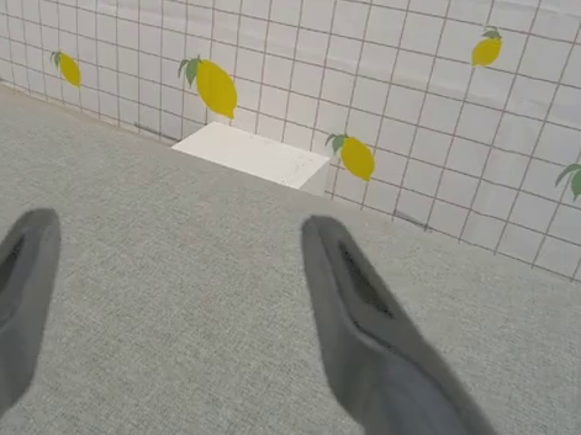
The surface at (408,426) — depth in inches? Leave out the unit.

2.9

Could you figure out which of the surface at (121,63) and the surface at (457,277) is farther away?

surface at (121,63)

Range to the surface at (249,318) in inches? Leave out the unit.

12.5

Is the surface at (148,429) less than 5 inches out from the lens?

nope

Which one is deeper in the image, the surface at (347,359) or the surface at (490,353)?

surface at (490,353)

